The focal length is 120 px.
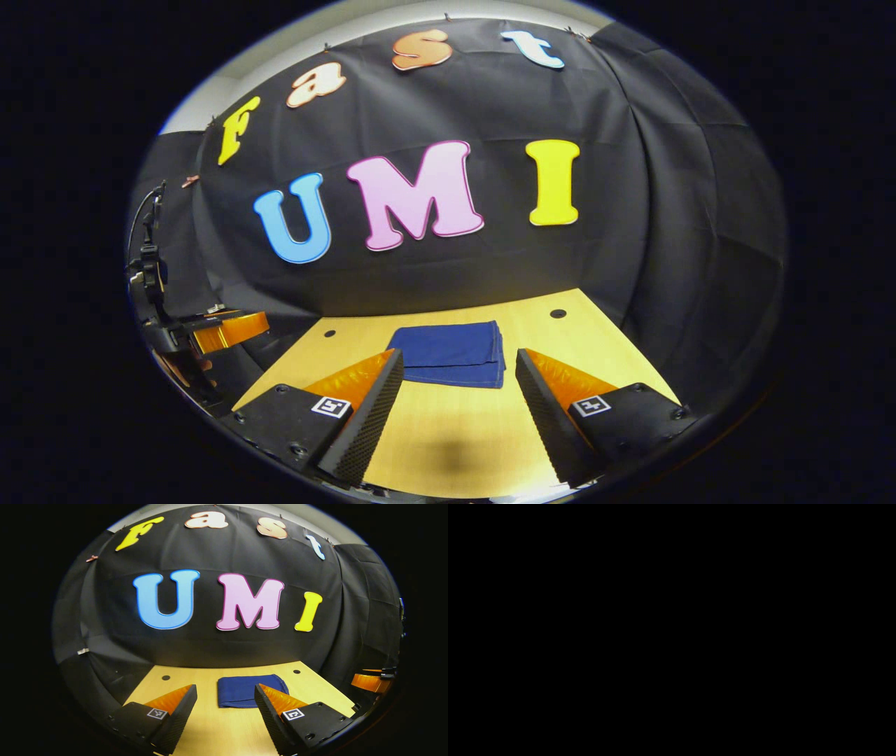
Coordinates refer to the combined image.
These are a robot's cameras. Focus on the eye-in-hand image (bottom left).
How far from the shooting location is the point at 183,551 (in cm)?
41.7

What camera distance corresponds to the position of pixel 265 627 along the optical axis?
60.7cm

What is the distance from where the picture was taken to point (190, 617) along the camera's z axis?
535mm

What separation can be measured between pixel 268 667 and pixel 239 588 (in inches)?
24.07

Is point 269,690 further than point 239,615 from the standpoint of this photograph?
No

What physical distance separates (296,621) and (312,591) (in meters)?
0.258

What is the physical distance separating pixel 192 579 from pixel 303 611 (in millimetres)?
645

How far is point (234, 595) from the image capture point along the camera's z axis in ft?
1.709

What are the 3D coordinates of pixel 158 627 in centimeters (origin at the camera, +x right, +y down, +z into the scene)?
(-32.8, -1.8, 53.1)

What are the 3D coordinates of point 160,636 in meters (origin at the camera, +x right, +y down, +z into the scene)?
(-0.341, 0.039, 0.566)

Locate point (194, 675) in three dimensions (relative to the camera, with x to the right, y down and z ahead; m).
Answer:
(-0.178, 0.308, 0.646)

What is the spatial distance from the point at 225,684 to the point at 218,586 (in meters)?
0.554

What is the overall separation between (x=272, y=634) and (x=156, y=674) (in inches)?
29.56

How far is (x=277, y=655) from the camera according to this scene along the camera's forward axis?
712 millimetres

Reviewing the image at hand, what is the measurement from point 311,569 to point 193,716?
107.9 cm

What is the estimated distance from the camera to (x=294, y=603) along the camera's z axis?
0.577 meters

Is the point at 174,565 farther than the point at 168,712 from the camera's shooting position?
Yes

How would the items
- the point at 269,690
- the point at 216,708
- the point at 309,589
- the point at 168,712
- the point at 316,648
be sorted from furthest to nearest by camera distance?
the point at 316,648 → the point at 309,589 → the point at 216,708 → the point at 269,690 → the point at 168,712

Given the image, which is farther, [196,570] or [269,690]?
[196,570]

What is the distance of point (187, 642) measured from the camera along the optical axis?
598 mm

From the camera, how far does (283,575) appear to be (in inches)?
20.13

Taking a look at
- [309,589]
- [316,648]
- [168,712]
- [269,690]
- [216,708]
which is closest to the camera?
[168,712]

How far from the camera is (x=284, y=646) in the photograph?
2.245 ft
